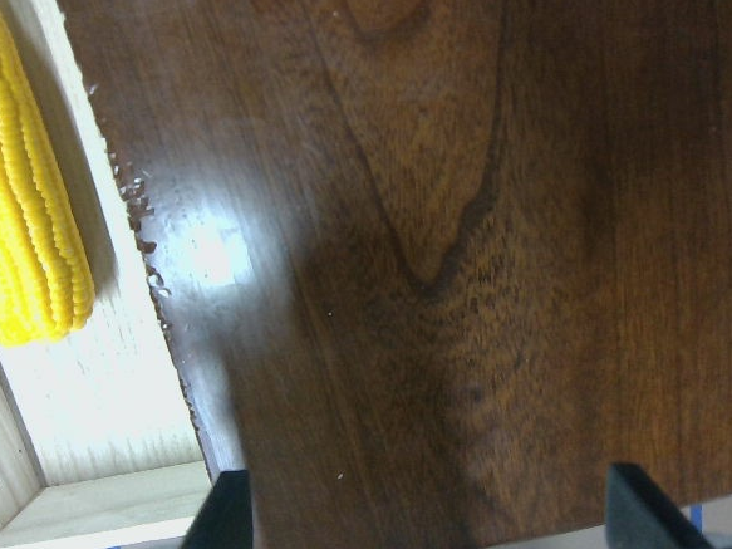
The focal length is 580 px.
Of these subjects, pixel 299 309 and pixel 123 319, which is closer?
pixel 299 309

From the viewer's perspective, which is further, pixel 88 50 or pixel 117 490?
pixel 117 490

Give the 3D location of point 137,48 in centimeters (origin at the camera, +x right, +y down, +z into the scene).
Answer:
(-7.5, -7.4, 19.3)

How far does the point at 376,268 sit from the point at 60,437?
23.0 cm

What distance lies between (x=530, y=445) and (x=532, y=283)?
0.067m

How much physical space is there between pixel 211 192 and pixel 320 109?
0.156 ft

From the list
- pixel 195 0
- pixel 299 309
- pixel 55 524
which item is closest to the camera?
pixel 195 0

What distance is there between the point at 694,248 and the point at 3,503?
0.352 metres

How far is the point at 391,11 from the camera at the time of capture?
0.192m

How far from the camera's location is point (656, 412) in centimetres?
23.0

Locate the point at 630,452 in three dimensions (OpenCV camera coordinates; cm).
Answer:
(10.7, 7.2, 23.4)

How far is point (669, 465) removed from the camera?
23.6 centimetres

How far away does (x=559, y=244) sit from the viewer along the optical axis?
21.2cm

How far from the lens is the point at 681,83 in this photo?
0.200 meters

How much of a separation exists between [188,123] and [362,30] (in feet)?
0.217

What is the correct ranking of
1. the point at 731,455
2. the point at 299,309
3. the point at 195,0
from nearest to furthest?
1. the point at 195,0
2. the point at 299,309
3. the point at 731,455

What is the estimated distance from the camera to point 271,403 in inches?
8.82

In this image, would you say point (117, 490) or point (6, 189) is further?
point (117, 490)

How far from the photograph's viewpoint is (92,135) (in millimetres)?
286

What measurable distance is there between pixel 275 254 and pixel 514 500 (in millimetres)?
139

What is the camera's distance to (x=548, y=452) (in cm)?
23.3

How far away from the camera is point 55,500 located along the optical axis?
0.324m

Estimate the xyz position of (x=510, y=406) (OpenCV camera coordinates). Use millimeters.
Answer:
(57, 52, 227)
